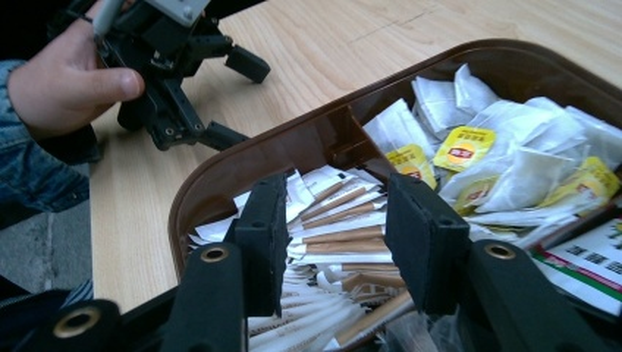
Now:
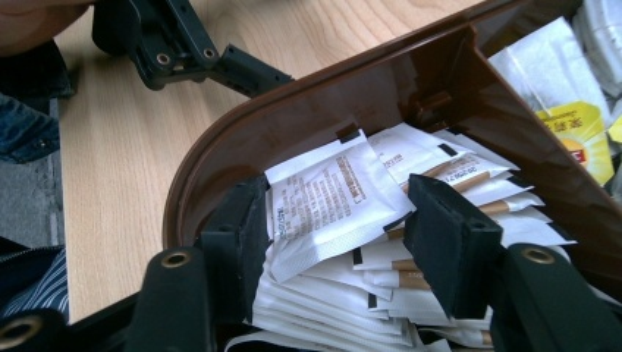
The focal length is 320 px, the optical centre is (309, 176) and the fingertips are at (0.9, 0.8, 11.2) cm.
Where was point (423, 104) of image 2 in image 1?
[336, 151]
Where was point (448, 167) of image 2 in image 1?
[343, 186]
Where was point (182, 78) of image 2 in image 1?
[181, 142]
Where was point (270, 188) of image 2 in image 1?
[238, 210]
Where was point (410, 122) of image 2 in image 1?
[331, 164]
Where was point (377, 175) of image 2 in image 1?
[301, 191]
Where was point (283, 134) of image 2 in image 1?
[246, 173]
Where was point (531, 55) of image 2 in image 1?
[388, 119]
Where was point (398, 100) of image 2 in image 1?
[322, 149]
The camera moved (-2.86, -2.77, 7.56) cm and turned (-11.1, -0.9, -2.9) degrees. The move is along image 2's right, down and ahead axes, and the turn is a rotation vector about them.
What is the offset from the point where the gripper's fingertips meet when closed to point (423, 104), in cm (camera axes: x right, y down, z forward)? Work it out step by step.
Match in image 1: (336, 151)
Lens distortion: small
With the camera's turn undone = (336, 151) rotated by (11.1, 0.9, 2.9) degrees = (345, 88)
Shift in x = 345 - 423 = -78 px
Pixels from centre = 345 - 309 = 36 px
Depth = (focal length × move right - pixels from centre × move ahead) / shift = (320 × (-2.86) - 36 × 7.56) / (-78) = (-915.2 - 272.16) / (-78) = -1187.36 / (-78) = 15.2 cm
Right of the camera = (x - centre x) × depth / focal length = (423 - 309) × 15.2 / 320 = 5.4 cm
Down from the camera = (y - centre y) × depth / focal length = (104 - 176) × 15.2 / 320 = -3.4 cm
Offset = (right, down, depth) - fingertips = (5.4, -3.4, 15.2) - (0.9, 0.8, 11.2) = (4.5, -4.2, 4.0) cm
Would closing now pinch that exact spot? no
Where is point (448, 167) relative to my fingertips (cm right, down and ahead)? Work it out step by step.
Match in image 1: (343, 186)
Lens distortion: small
With the camera's turn undone = (343, 186) rotated by (11.1, 0.9, 2.9) degrees = (350, 125)
Shift in x = 350 - 448 = -98 px
Pixels from centre = 350 - 309 = 41 px
Depth = (focal length × move right - pixels from centre × move ahead) / shift = (320 × (-2.86) - 41 × 7.56) / (-98) = (-915.2 - 309.96) / (-98) = -1225.16 / (-98) = 12.5 cm
Right of the camera = (x - centre x) × depth / focal length = (448 - 309) × 12.5 / 320 = 5.4 cm
Down from the camera = (y - centre y) × depth / focal length = (167 - 176) × 12.5 / 320 = -0.4 cm
Offset = (right, down, depth) - fingertips = (5.4, -0.4, 12.5) - (0.9, 0.8, 11.2) = (4.5, -1.2, 1.3) cm
Would closing now pinch that exact spot? maybe
